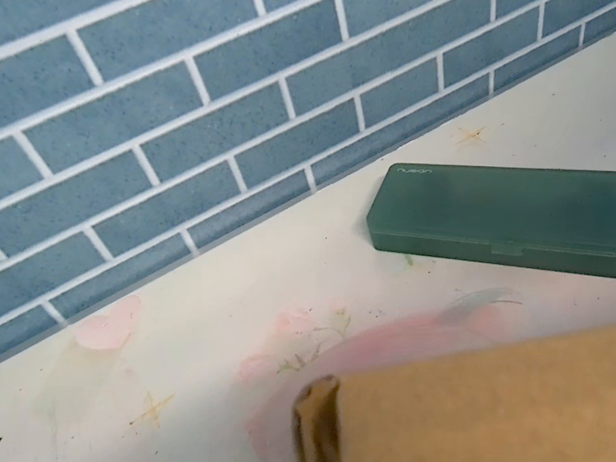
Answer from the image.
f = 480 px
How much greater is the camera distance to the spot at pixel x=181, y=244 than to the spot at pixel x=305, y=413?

0.379m

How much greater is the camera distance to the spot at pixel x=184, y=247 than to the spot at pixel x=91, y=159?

0.071m

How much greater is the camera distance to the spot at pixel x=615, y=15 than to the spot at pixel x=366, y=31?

0.111m

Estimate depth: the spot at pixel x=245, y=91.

0.400m

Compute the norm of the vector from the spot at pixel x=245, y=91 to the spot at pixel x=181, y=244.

0.142m

